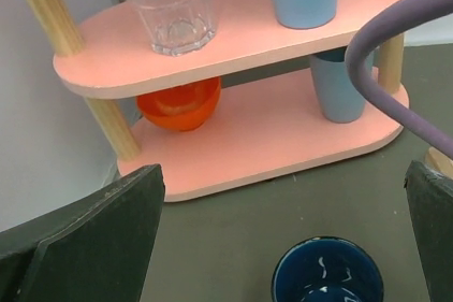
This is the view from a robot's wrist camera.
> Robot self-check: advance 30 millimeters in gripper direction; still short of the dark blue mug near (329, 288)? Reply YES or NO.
YES
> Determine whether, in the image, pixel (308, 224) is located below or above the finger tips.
below
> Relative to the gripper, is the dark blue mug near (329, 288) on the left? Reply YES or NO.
NO
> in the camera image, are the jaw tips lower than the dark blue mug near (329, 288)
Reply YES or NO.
NO
